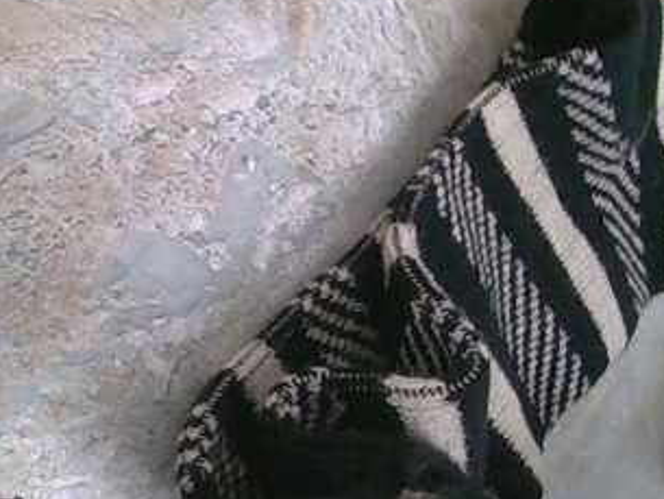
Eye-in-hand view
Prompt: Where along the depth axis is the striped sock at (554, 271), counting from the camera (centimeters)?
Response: 20.2

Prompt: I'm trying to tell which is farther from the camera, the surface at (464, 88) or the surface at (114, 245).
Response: surface at (464, 88)

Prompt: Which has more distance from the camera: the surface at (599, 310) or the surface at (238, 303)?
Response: surface at (599, 310)

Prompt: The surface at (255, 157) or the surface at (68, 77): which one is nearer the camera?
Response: surface at (68, 77)

